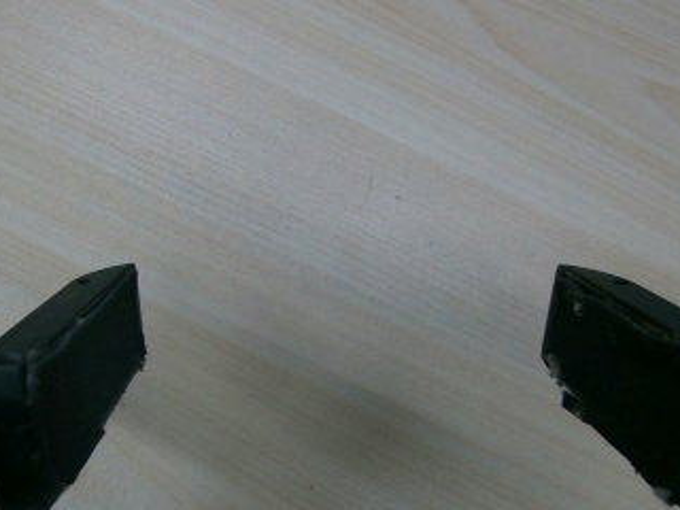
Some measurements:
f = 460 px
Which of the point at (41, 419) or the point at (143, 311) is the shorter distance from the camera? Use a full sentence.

Between the point at (41, 419) and the point at (143, 311), the lens is nearest to the point at (41, 419).

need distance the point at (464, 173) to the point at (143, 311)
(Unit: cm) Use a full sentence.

From the point at (464, 173) to the point at (143, 311) it is 10.2 centimeters.

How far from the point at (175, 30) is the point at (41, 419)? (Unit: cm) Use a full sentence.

A straight line from the point at (41, 419) to the point at (175, 30) would be 12.7 centimeters long.

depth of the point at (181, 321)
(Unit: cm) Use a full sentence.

The point at (181, 321) lies at roughly 12.1 centimeters from the camera.

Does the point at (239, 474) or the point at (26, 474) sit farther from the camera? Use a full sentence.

Checking the point at (239, 474) against the point at (26, 474), the farther from the camera turns out to be the point at (239, 474).

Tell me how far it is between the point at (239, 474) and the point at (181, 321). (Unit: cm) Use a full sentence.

The actual distance between the point at (239, 474) and the point at (181, 321) is close to 4.2 centimeters.

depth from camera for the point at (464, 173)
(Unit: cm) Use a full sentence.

Seen from the camera, the point at (464, 173) lies at a depth of 14.5 centimeters.

